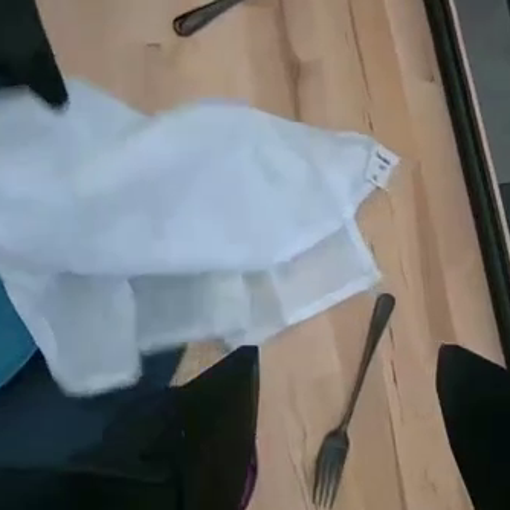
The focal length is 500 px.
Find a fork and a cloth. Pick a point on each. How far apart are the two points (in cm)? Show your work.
Fork: at (330, 464), depth ≈ 44.6 cm
Cloth: at (161, 228), depth ≈ 41.8 cm
Difference in the image plane ≈ 25.6 cm
Depth difference = 44.6 − 41.8 = 2.8 cm
Distance = √(difference in the image plane² + depth difference²) = √(25.6² + 2.8²) = 25.8 cm
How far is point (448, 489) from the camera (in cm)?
47.2
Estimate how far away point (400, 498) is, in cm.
45.9
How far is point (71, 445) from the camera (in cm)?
39.7
